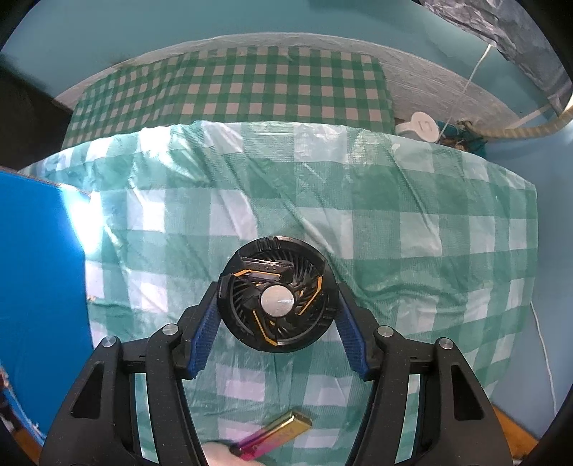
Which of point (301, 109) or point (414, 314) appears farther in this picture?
point (301, 109)

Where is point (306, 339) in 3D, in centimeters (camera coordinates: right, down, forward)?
(1.4, 5.3, 10.0)

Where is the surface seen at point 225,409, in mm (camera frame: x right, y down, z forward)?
(-40, 137, 127)

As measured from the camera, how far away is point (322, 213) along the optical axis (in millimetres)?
130

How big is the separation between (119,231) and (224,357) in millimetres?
119

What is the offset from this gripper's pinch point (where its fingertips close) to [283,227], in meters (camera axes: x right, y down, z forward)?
(0.002, -0.039, 0.002)

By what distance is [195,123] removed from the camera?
0.137 meters

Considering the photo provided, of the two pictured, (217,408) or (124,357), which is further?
(217,408)

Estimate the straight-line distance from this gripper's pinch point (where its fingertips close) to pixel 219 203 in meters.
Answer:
0.066

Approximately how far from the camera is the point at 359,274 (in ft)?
0.417

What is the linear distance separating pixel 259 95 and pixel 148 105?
351 millimetres

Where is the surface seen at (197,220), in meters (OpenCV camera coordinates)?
(-0.051, -0.007, 0.134)

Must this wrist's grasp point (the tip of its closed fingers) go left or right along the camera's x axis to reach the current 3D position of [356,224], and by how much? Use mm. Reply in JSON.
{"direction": "right", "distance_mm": 47}

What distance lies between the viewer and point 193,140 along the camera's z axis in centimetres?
13.5

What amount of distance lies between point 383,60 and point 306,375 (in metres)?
0.778

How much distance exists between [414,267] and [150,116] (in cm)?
69.0

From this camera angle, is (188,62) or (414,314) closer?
(414,314)

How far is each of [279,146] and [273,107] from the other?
440 mm

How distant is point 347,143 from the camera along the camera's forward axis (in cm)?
13.1

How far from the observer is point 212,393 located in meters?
0.128

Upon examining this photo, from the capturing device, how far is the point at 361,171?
0.426 ft

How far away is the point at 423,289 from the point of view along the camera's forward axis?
0.124 metres

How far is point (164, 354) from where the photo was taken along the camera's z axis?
61mm

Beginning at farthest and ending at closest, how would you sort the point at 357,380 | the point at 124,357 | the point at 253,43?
the point at 253,43
the point at 357,380
the point at 124,357

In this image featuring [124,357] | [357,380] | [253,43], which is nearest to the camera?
[124,357]

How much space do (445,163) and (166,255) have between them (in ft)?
0.694

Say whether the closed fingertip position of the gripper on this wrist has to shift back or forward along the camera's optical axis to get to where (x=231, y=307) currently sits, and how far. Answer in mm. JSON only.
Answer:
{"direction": "back", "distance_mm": 26}
